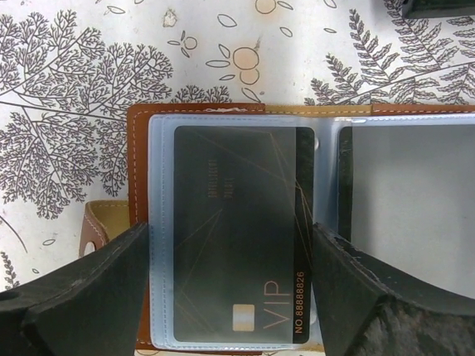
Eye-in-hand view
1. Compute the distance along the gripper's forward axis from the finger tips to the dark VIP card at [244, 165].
0.9 cm.
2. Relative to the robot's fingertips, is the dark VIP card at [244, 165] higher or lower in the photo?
Higher.
